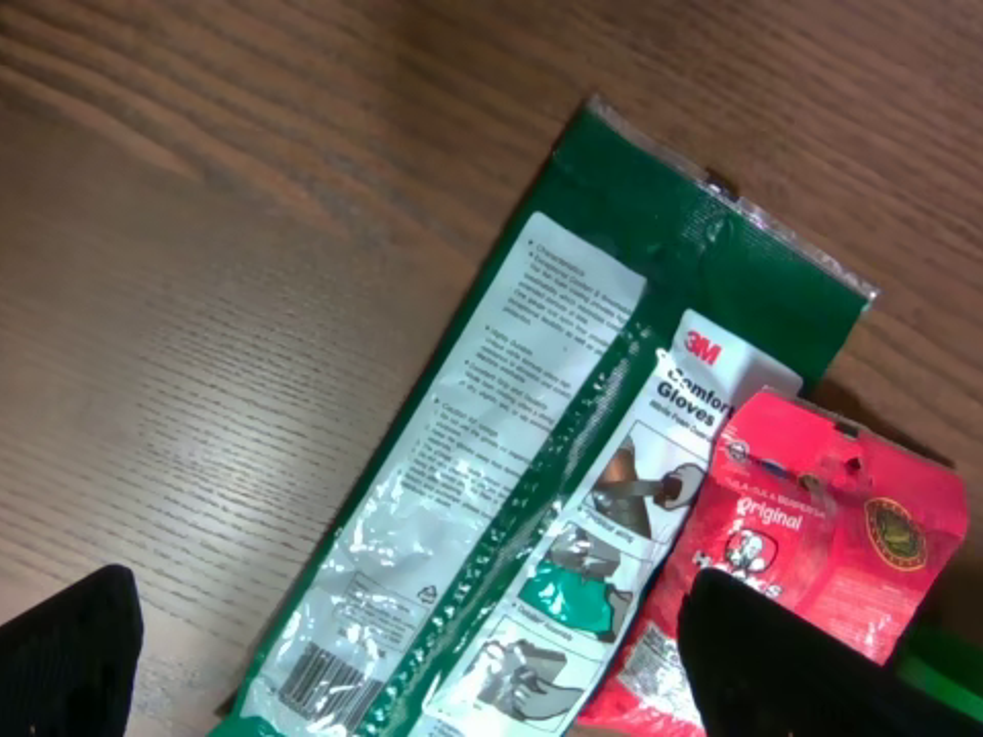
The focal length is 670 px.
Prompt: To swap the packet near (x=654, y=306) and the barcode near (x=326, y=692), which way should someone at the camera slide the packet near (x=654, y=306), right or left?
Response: left

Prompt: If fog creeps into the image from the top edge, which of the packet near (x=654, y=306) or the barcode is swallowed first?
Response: the packet

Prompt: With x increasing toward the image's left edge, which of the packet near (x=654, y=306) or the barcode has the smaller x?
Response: the packet

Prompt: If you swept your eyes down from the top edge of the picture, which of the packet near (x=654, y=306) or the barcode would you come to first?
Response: the packet

